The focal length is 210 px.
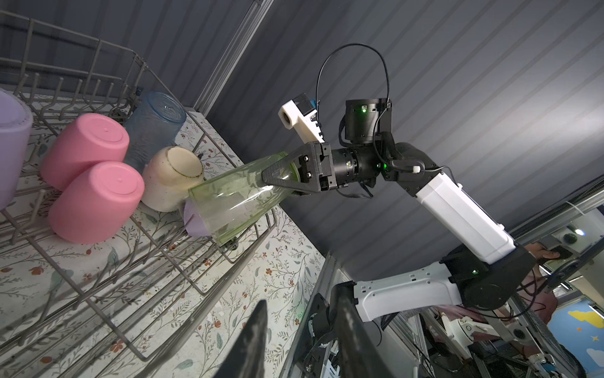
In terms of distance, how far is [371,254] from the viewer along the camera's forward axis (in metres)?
0.768

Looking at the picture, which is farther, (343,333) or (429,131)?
(429,131)

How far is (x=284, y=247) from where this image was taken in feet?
2.149

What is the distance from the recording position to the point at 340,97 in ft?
2.238

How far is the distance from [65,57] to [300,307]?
74.5cm

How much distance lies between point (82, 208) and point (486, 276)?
603mm

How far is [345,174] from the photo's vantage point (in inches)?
13.25

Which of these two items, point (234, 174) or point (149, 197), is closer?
point (234, 174)

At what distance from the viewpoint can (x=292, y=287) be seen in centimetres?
57.2

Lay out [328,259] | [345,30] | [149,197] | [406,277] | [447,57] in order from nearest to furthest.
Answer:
[149,197] < [406,277] < [447,57] < [345,30] < [328,259]

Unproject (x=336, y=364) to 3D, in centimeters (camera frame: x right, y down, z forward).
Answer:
(8.2, 39.7, 51.2)

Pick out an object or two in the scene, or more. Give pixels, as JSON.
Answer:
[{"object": "clear green cup", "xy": [235, 199]}]

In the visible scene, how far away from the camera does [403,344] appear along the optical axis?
77.6cm

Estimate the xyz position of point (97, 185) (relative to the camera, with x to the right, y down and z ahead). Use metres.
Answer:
(-0.245, -0.004, 0.253)

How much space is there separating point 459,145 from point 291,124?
1.796 ft

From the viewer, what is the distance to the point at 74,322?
0.891ft

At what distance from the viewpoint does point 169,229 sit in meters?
0.437

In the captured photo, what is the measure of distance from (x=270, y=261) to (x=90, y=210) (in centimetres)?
39.7
